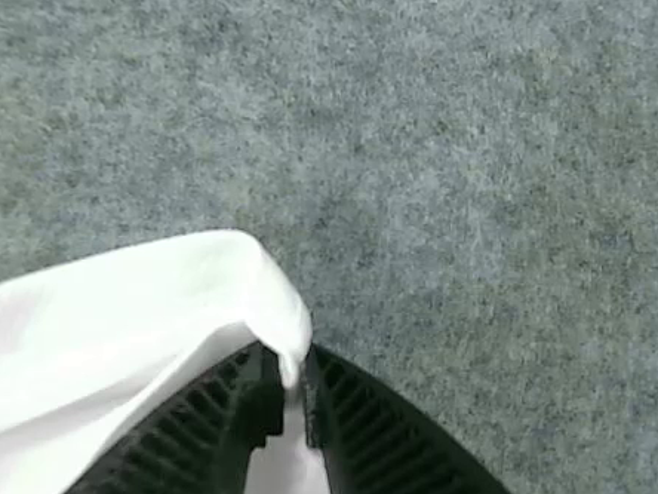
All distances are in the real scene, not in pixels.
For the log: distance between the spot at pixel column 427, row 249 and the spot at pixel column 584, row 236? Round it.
4 cm

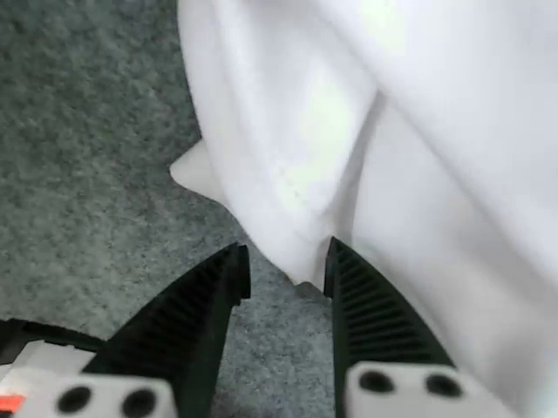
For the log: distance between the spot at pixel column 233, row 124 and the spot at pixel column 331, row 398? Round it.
15 cm

